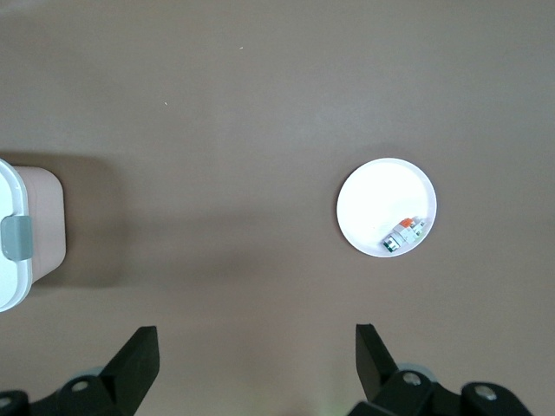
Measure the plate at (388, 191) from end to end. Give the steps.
Physical size ≈ 18.6 cm
Edges: (336, 207), (436, 207)
Size in pixels = 436 − 336 = 100 px
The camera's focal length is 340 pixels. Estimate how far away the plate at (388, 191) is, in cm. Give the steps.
Depth = focal length × physical size ÷ size in pixels = 340 × 18.6 ÷ 100 = 63.2 cm
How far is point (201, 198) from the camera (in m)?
0.628
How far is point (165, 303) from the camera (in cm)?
65.8
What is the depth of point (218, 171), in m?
0.621
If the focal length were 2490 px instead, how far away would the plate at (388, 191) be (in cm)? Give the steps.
Depth = focal length × physical size ÷ size in pixels = 2490 × 18.6 ÷ 100 = 463.1 cm
